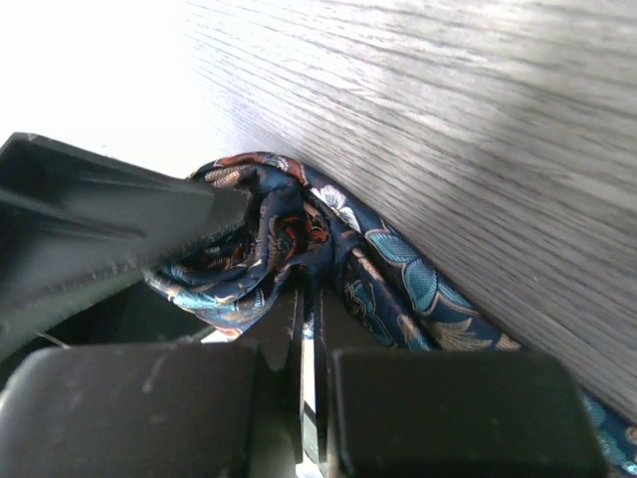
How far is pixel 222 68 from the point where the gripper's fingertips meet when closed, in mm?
93

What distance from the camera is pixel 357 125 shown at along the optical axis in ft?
0.34

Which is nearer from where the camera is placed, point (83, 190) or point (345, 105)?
point (345, 105)

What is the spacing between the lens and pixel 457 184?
0.280ft

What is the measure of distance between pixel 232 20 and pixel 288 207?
66mm

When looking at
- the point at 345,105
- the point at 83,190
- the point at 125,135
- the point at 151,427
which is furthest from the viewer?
the point at 125,135

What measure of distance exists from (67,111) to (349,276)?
0.74 meters

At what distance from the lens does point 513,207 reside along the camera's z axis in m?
0.08

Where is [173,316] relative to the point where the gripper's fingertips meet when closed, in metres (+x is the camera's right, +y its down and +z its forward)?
(-0.062, 0.016, 0.022)

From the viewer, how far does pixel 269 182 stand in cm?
13.1

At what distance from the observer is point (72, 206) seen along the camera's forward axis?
127mm

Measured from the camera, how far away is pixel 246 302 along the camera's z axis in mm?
120

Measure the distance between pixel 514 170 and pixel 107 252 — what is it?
112 mm

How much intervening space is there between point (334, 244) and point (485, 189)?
0.05m

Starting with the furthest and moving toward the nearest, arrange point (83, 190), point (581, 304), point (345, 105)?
point (83, 190), point (345, 105), point (581, 304)

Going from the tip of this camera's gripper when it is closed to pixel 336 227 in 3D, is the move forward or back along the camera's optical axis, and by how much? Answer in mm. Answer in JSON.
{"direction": "back", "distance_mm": 29}

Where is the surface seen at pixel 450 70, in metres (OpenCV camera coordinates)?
(0.025, -0.032, 0.074)

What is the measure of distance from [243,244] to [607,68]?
10.6 cm

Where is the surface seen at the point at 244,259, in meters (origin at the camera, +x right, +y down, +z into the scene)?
(-0.025, 0.007, 0.127)

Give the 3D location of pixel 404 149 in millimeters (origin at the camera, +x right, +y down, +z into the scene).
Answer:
(20, -21, 94)

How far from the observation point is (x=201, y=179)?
13.7cm

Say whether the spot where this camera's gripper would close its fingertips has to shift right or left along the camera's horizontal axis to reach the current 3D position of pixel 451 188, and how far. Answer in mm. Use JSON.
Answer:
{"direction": "right", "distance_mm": 32}

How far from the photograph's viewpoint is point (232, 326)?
5.15 inches

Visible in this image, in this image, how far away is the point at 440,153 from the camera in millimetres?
85

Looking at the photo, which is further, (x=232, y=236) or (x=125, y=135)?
(x=125, y=135)

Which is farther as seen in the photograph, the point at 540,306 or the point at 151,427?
the point at 540,306

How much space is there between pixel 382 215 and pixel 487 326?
4.1cm
